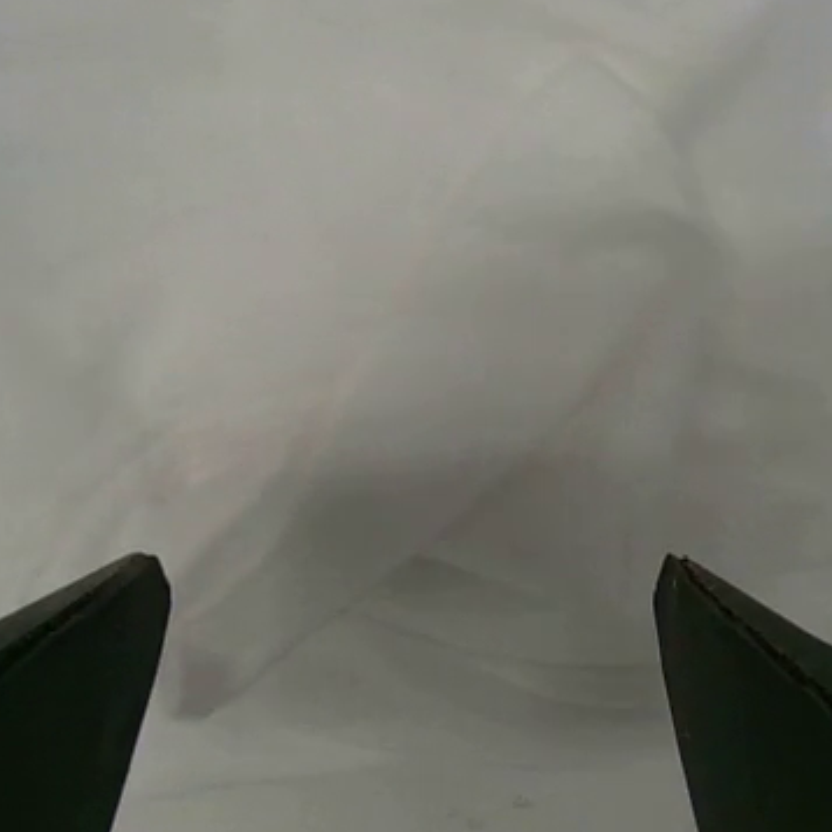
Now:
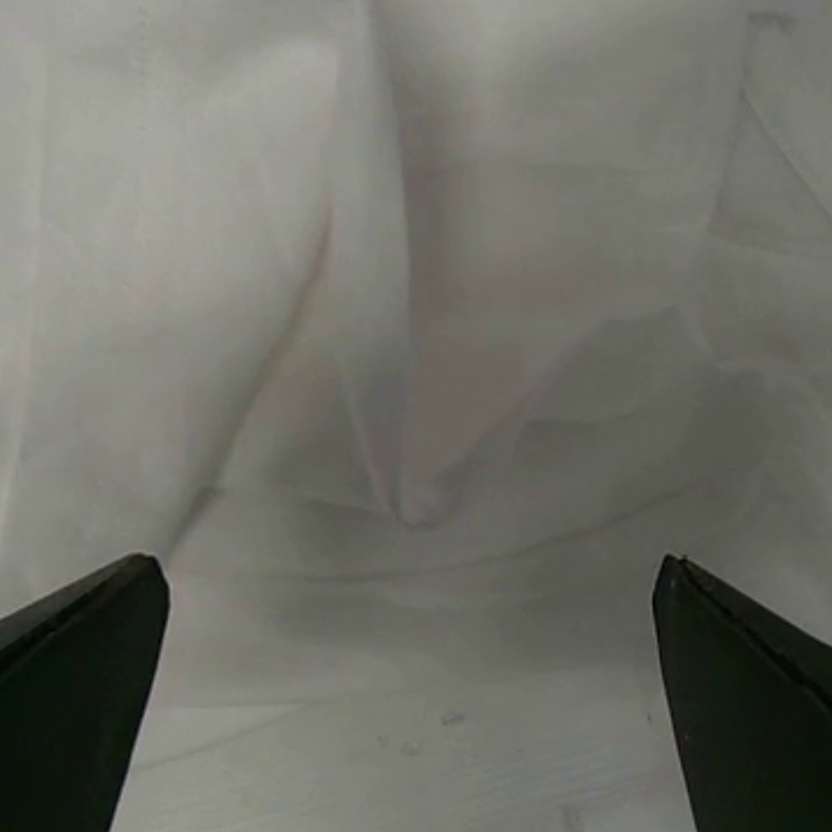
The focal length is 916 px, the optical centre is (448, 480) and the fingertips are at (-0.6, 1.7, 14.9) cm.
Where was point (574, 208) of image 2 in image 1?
[779, 411]
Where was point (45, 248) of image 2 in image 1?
[383, 336]
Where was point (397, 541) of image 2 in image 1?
[528, 630]
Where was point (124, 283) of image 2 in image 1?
[439, 371]
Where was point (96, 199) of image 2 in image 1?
[433, 311]
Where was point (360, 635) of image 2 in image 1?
[471, 705]
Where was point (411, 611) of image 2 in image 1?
[521, 695]
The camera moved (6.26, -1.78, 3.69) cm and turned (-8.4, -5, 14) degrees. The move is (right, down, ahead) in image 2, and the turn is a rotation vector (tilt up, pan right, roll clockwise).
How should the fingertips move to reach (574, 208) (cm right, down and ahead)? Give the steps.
In image 1: (779, 411)
Lens distortion: small
With the camera's turn undone = (779, 411) rotated by (8.4, 5, -14) degrees = (838, 175)
Parallax in x = 838 - 574 = 264 px
Pixels from centre = 838 - 448 = 390 px
Depth = (focal length * move right - pixels from centre * move ahead) / parallax = (916 * 6.26 - 390 * 3.69) / 264 = (5734.16 - 1439.1) / 264 = 4295.06 / 264 = 16.3 cm
Right of the camera = (x - centre x) * depth / focal length = (574 - 448) * 16.3 / 916 = 2.2 cm
Down from the camera = (y - centre y) * depth / focal length = (208 - 480) * 16.3 / 916 = -4.8 cm
Offset = (right, down, depth) - fingertips = (2.2, -4.8, 16.3) - (-0.6, 1.7, 14.9) = (2.8, -6.5, 1.4) cm
If I closed now, would that point be between the fingertips? no
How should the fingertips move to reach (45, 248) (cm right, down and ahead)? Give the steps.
In image 1: (383, 336)
Lens distortion: small
With the camera's turn undone = (383, 336) rotated by (8.4, 5, -14) degrees = (411, 207)
Parallax in x = 411 - 45 = 366 px
Pixels from centre = 411 - 448 = -37 px
Depth = (focal length * move right - pixels from centre * move ahead) / parallax = (916 * 6.26 - (-37) * 3.69) / 366 = (5734.16 - (-136.53)) / 366 = 5870.69 / 366 = 16.0 cm
Right of the camera = (x - centre x) * depth / focal length = (45 - 448) * 16.0 / 916 = -7.0 cm
Down from the camera = (y - centre y) * depth / focal length = (248 - 480) * 16.0 / 916 = -4.1 cm
Offset = (right, down, depth) - fingertips = (-7.0, -4.1, 16.0) - (-0.6, 1.7, 14.9) = (-6.4, -5.8, 1.1) cm
If I closed now, would that point be between the fingertips? no
